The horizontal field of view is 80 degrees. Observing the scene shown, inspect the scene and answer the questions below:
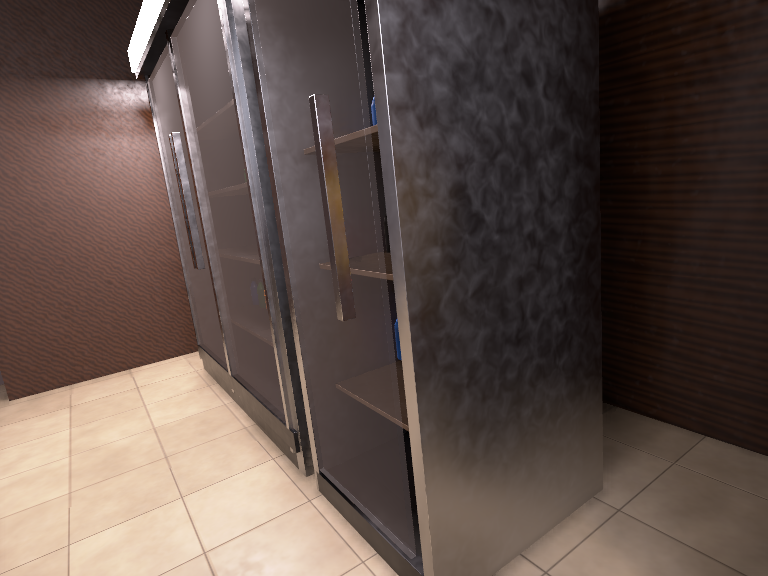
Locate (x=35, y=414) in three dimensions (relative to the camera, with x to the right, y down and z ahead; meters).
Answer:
(-2.367, 0.859, 3.086)

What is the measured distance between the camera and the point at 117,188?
3625 mm

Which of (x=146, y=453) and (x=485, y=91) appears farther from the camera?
(x=146, y=453)

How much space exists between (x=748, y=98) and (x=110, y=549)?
115.21 inches

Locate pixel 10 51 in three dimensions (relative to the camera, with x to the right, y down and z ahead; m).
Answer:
(-2.612, -1.654, 3.178)

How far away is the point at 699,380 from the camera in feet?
6.594

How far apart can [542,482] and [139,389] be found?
2.950 m

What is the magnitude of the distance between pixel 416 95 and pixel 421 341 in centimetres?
59.7

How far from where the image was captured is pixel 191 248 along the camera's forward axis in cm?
262.6

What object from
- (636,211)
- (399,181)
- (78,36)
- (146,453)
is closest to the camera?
(399,181)

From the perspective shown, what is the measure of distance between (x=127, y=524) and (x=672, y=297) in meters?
2.524

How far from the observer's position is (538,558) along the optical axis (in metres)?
1.478

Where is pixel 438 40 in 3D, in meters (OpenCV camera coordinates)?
(0.131, -0.593, 1.089)

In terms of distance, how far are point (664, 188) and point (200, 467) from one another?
249.9cm

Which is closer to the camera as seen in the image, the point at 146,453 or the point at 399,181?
the point at 399,181

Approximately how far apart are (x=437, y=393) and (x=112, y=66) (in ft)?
12.429

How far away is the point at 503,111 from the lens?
123.7cm

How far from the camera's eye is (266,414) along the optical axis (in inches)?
90.82

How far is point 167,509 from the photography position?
6.331 feet

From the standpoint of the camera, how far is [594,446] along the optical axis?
1.694 meters

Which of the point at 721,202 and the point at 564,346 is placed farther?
the point at 721,202

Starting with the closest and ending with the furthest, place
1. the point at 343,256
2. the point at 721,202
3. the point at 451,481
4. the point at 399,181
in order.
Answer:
the point at 399,181
the point at 343,256
the point at 451,481
the point at 721,202

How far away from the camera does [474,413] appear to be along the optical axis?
1.303m
